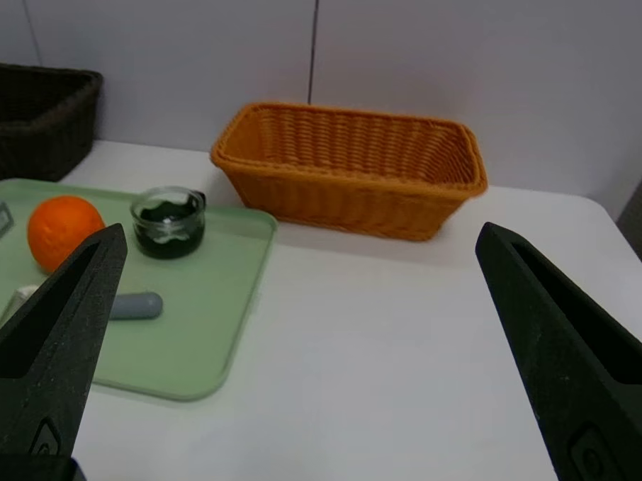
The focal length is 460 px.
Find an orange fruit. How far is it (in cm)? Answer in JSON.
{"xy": [66, 218], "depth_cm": 42.8}
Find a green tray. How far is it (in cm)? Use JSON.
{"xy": [166, 355], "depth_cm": 39.0}
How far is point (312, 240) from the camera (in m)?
0.525
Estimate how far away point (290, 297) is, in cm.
45.0
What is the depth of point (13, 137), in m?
0.532
